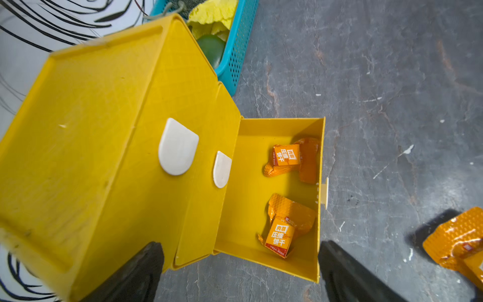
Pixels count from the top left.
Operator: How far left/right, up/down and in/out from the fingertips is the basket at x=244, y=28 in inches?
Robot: right by 0.4 inches, up by 5.7 inches and forward by 14.2 inches
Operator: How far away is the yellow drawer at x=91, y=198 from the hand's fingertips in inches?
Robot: 3.7 inches
